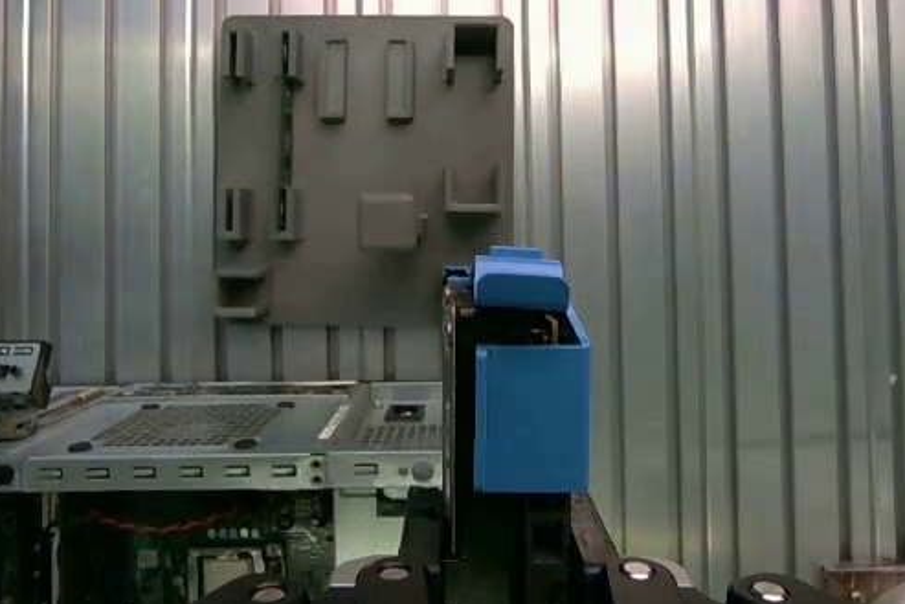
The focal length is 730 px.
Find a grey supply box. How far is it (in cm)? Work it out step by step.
Location: (366, 129)
Endpoints: (365, 19), (365, 325)
Apparent size = 325 - 19 = 306 px
Physical size ≈ 21.4 cm
Depth = focal length · physical size / apparent size = 730 · 21.4 / 306 = 51.1 cm
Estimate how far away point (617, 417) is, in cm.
51.0
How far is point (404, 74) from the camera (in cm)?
50.2
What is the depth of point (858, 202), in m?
0.52
